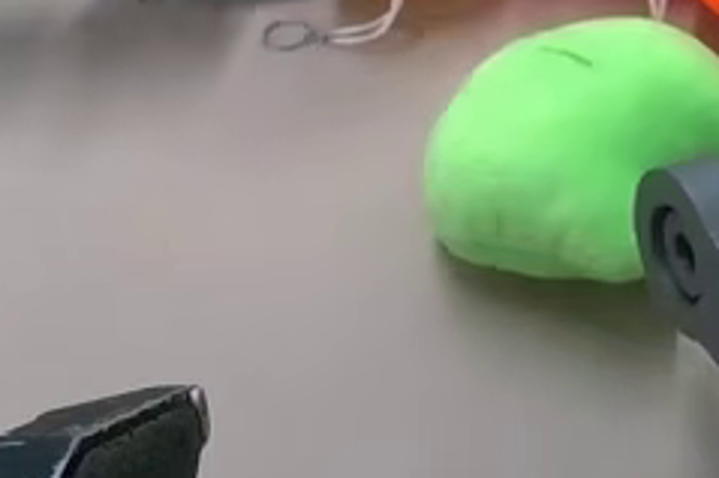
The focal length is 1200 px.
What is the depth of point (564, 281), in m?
0.334
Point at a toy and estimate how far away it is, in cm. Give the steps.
Pixel: (546, 142)
Endpoints: (450, 251), (715, 57)
Size in pixels = sqrt((715 - 450)**2 + (251 - 57)**2) = 328 px
Actual size ~ 8.9 cm
Depth = focal length * actual size / size in pixels = 1200 * 8.9 / 328 = 32.6 cm
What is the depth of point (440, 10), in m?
0.433
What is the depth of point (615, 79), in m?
0.314
